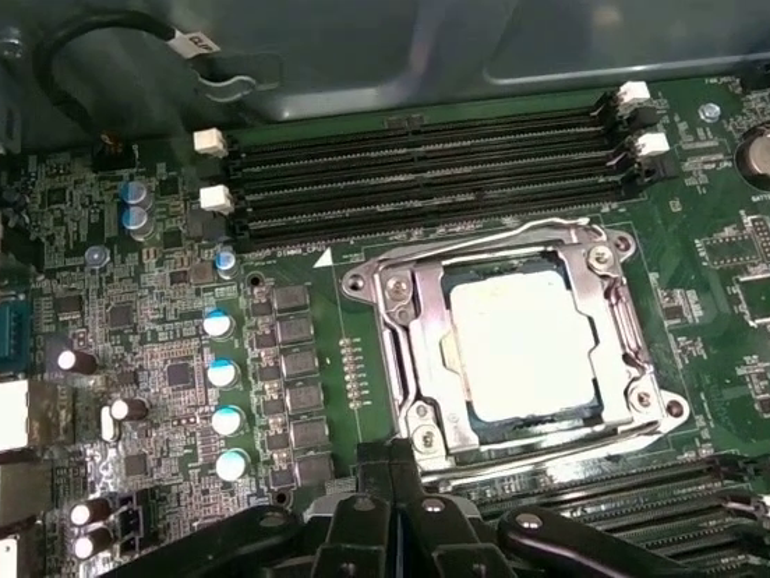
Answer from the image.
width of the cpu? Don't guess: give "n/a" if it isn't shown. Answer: 4.4cm
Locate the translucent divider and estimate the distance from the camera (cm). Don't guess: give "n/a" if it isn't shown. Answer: n/a
